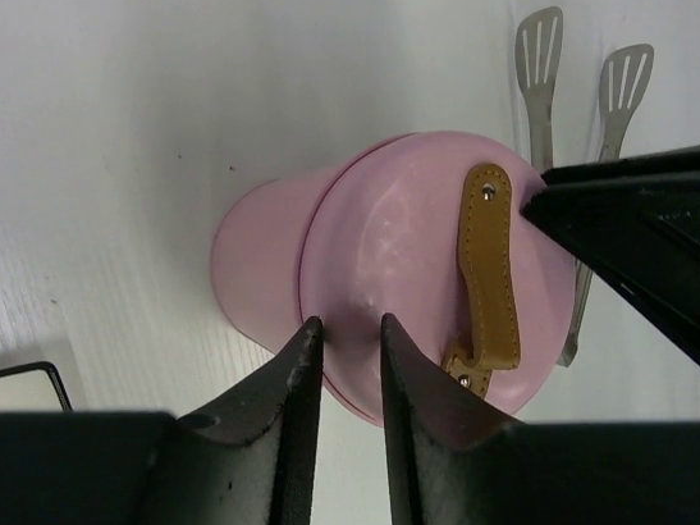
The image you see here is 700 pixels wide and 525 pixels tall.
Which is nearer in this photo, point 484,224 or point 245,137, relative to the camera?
point 484,224

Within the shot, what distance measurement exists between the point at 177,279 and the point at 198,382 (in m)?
0.060

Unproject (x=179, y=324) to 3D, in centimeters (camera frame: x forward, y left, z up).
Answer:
(27.8, 9.4, -3.4)

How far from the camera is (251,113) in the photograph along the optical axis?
0.291 m

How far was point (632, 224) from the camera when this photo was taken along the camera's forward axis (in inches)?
6.19

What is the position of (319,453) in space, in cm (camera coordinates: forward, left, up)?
(32.2, 2.0, -12.3)

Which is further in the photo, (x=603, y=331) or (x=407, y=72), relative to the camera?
(x=603, y=331)

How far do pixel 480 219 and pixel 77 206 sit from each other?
20.1 centimetres

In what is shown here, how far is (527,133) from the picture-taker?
393 mm

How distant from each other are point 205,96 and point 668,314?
0.243 metres

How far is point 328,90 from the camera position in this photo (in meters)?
0.313

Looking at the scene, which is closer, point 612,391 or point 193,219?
point 193,219

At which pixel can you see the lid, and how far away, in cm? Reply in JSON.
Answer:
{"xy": [403, 242], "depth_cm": 15.6}

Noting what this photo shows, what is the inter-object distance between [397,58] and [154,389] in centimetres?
25.6

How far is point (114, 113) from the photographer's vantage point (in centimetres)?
25.7

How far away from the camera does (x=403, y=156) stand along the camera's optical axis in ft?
0.521

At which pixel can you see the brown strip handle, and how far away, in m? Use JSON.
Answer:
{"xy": [489, 268], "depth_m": 0.162}

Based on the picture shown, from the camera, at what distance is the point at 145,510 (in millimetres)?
31

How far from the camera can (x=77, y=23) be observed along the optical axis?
247 millimetres
